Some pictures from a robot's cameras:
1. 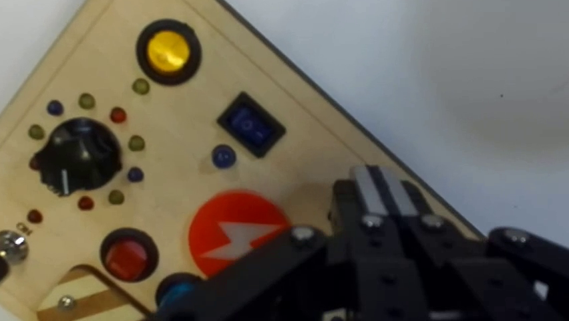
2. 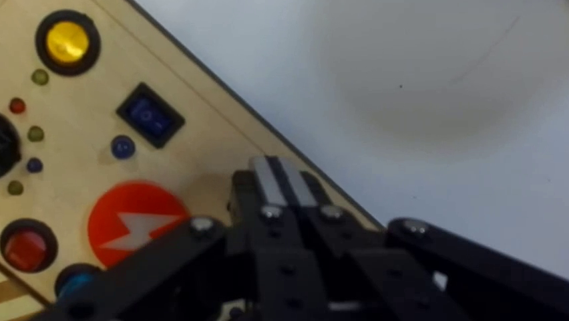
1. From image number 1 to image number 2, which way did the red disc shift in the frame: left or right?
Left
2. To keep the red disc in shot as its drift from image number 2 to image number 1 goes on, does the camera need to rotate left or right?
Right
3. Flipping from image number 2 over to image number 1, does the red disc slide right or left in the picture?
Right
